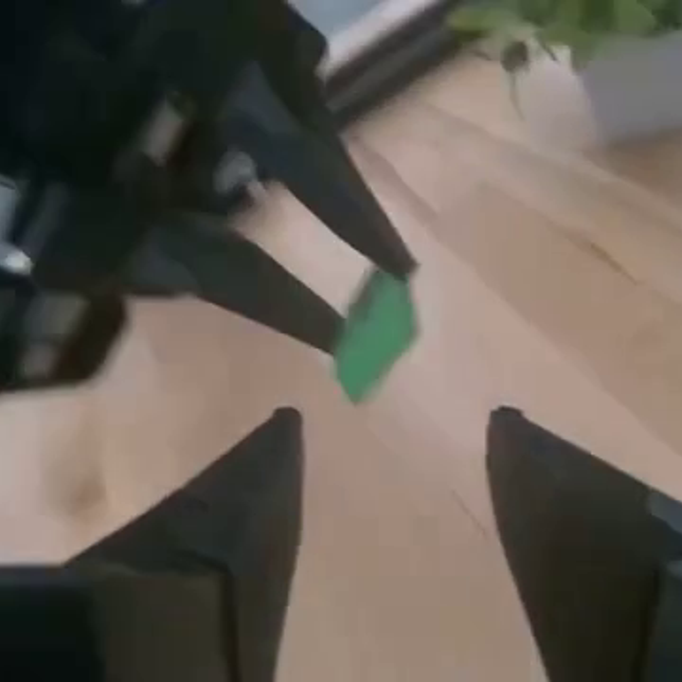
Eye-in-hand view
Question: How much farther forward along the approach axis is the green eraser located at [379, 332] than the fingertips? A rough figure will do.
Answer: ~25 mm

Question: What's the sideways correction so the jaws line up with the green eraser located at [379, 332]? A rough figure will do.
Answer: 4 mm left

